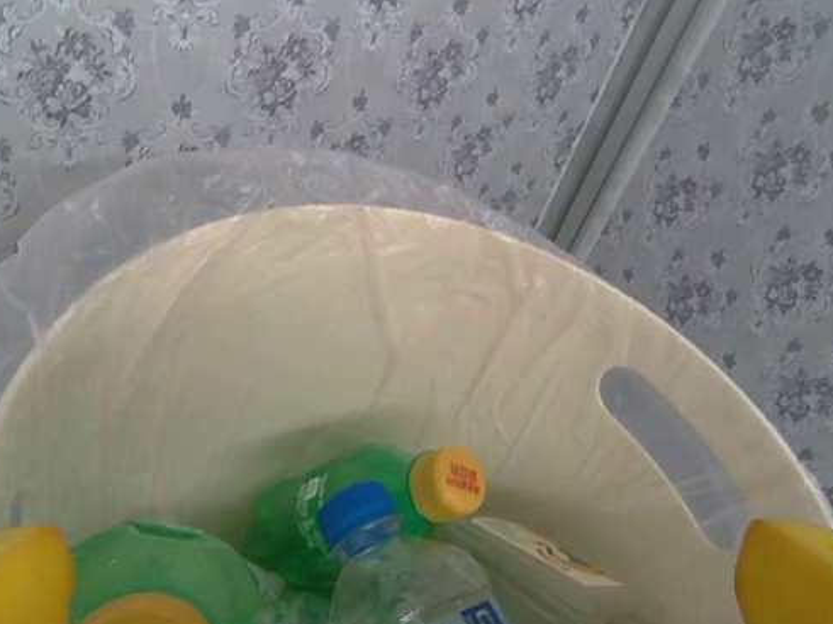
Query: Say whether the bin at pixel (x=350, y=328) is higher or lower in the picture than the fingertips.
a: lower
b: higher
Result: b: higher
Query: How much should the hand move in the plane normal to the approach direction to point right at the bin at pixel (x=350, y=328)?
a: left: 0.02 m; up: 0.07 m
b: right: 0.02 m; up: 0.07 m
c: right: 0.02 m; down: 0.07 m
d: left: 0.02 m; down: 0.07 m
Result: d: left: 0.02 m; down: 0.07 m
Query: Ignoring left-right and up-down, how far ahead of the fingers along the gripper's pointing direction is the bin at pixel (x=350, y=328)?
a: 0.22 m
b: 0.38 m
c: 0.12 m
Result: a: 0.22 m
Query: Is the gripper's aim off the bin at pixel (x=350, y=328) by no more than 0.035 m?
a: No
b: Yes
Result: a: No
